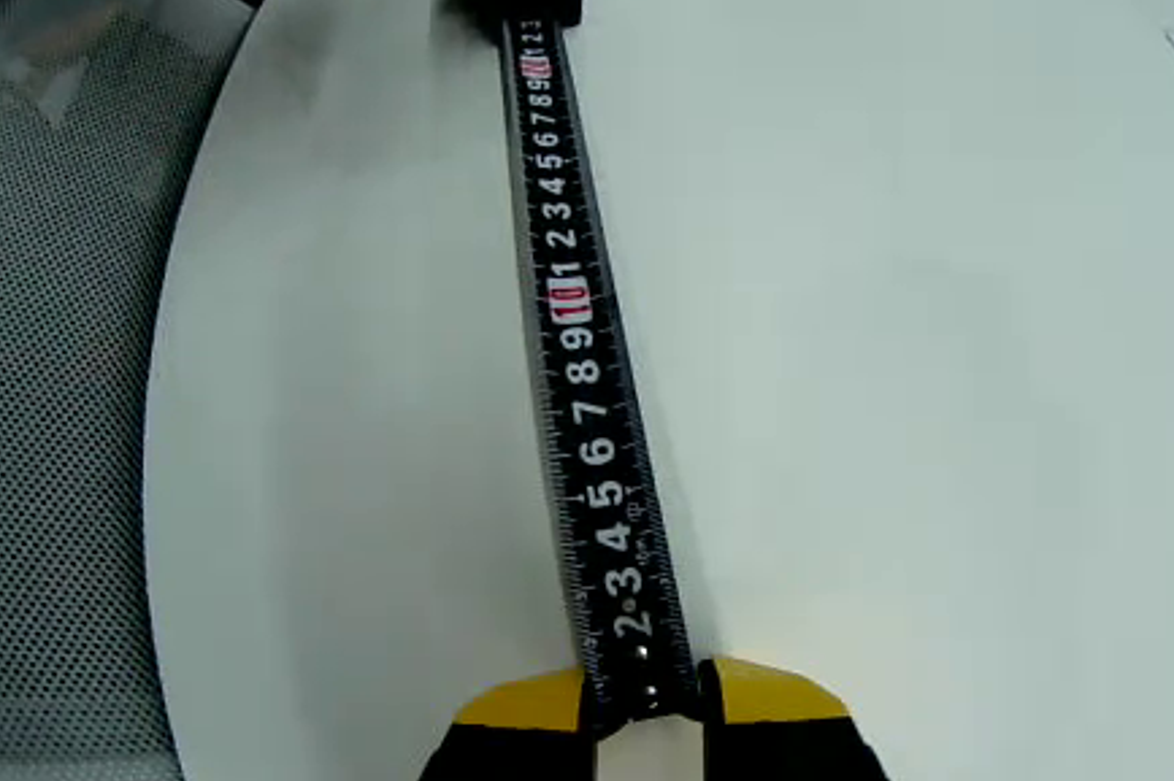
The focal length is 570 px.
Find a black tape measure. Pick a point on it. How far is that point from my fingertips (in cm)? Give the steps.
Where the fingertips would meet: pixel (674, 658), depth ≈ 12.5 cm
Black tape measure: pixel (620, 582), depth ≈ 11.7 cm
Ahead = object depth - fingertip depth = 11.7 - 12.5 = -0.8 cm
Right of the fingertips ≈ -1.2 cm
Down from the fingertips ≈ -2.2 cm
Straight-line distance = sqrt(ahead^2 + right^2 + down^2) = sqrt((-0.8)^2 + (-1.2)^2 + (-2.2)^2) = 2.6 cm
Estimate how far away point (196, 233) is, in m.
0.178
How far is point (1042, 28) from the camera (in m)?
0.195
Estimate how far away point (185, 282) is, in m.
0.171
